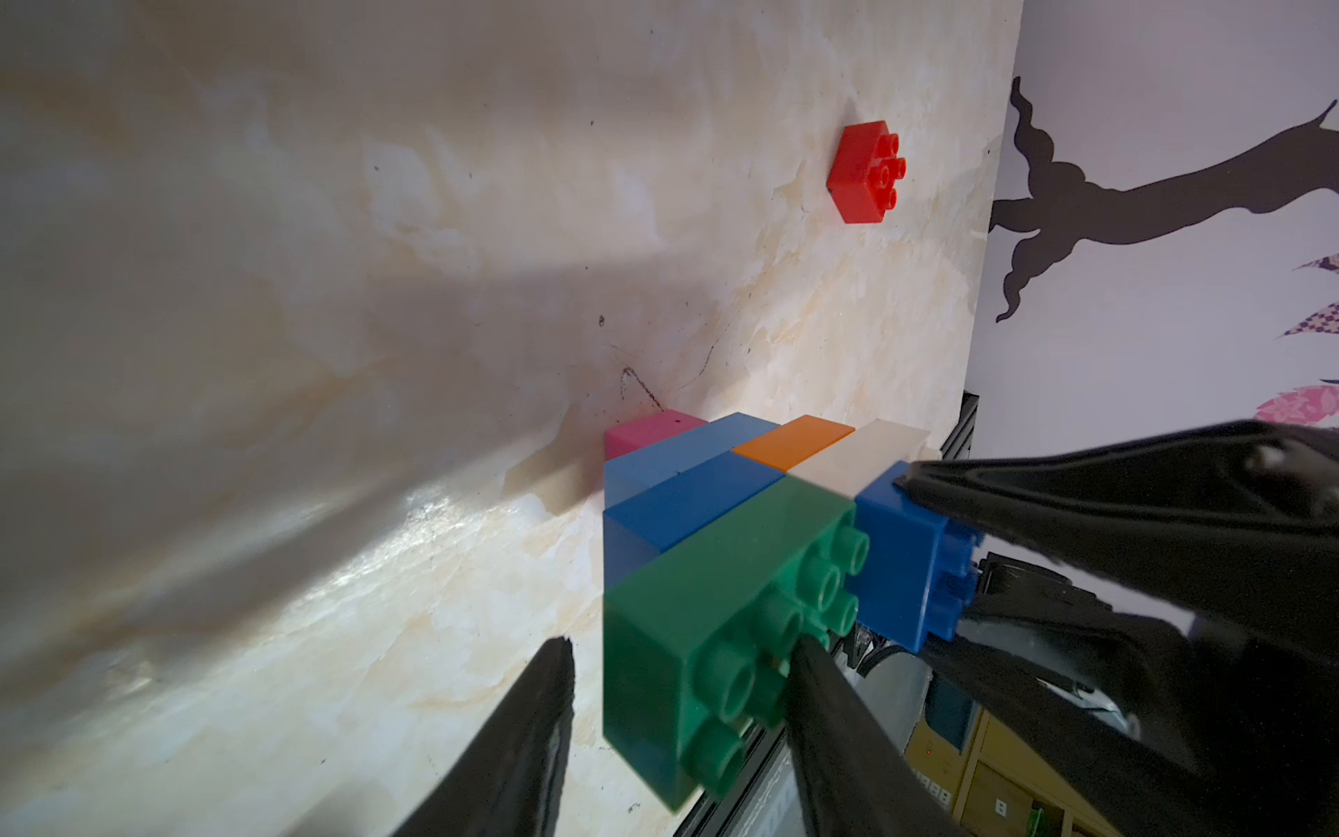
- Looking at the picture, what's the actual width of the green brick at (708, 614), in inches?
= 1.2
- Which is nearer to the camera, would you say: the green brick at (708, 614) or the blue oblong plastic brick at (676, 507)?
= green brick
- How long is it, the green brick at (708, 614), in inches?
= 2.7
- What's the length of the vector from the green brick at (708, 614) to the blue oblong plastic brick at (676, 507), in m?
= 0.033
